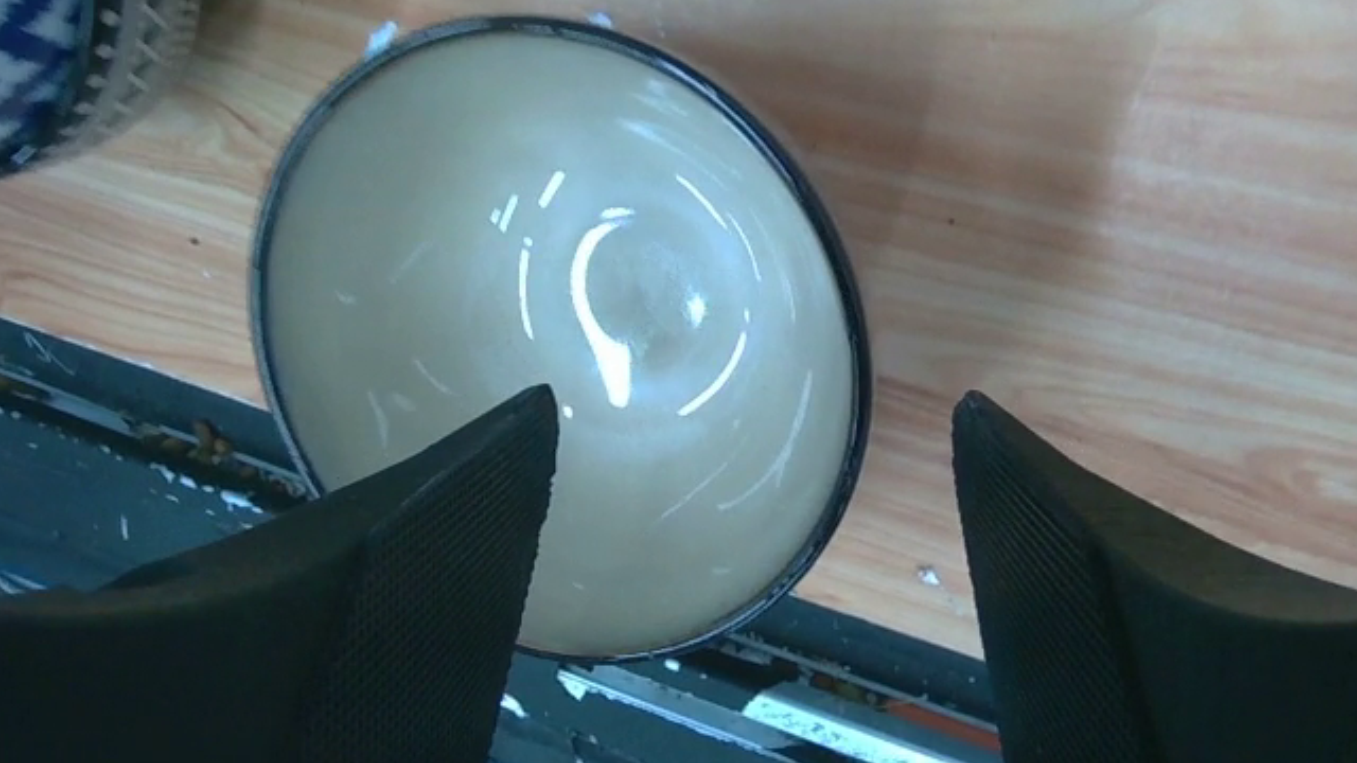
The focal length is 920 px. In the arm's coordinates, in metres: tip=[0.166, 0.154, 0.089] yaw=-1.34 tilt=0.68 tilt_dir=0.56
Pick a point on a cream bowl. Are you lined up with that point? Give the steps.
Cream bowl: pixel (543, 223)
Where the gripper would land, going straight down: (849, 294)
Gap right in the image ≈ -0.066 m
Gap up in the image ≈ 0.019 m
Image right, in the arm's axes = (cos(yaw), sin(yaw)) = (cos(-1.34), sin(-1.34)) = (0.229, -0.973)
Image up, in the arm's axes = (-sin(yaw), cos(yaw)) = (0.973, 0.229)
Move = gap right · image right + gap up · image up = -0.066 · (0.229, -0.973) + 0.019 · (0.973, 0.229) = (0.003, 0.069) m
Target = tip + move = (0.166, 0.154) + (0.003, 0.069) = (0.169, 0.223) m
Length of the move = √(0.003² + 0.069²) = 0.069 m
Lined up (within 0.02 m)? 0.069 ≥ 0.02, so no
